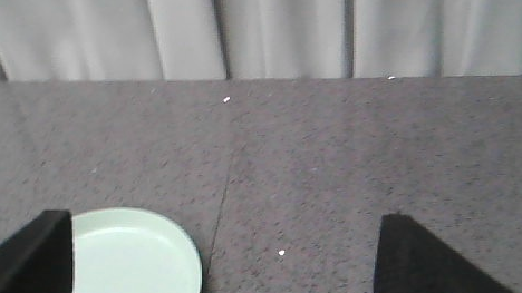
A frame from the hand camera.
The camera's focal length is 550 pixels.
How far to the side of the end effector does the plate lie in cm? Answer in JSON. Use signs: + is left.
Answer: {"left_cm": 7.9}
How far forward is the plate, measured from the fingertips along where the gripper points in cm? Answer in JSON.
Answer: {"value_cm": 32.8}
